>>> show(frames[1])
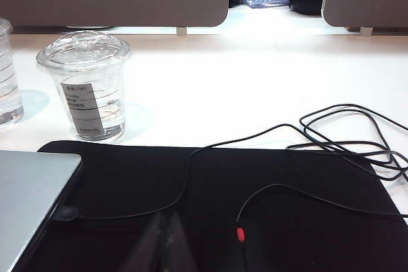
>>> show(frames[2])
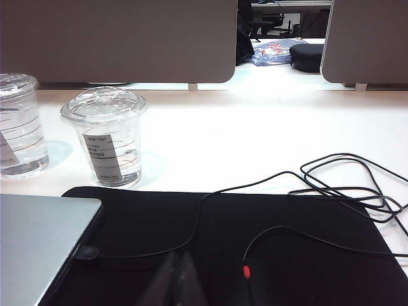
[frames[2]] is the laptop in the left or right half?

left

